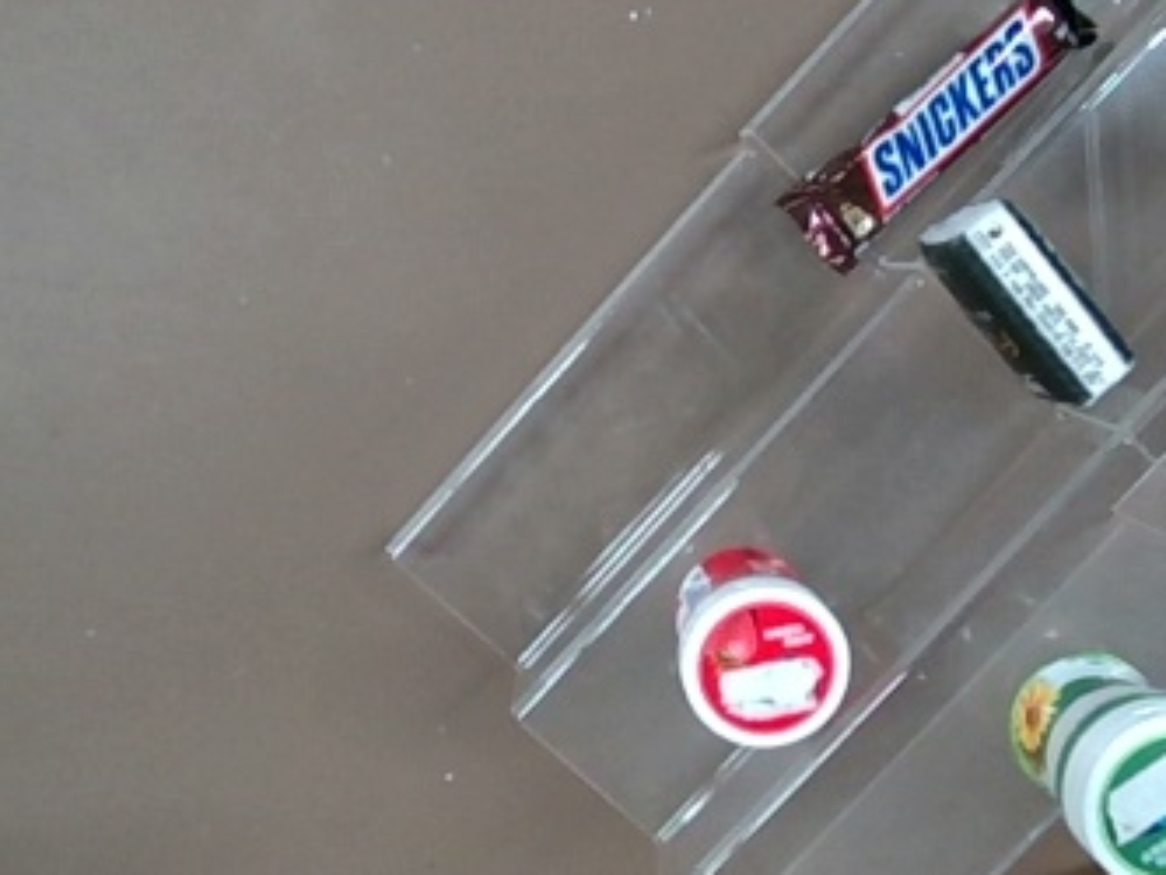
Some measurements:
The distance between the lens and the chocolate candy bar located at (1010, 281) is 16.4 inches.
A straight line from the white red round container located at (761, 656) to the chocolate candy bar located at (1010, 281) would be 5.3 inches long.
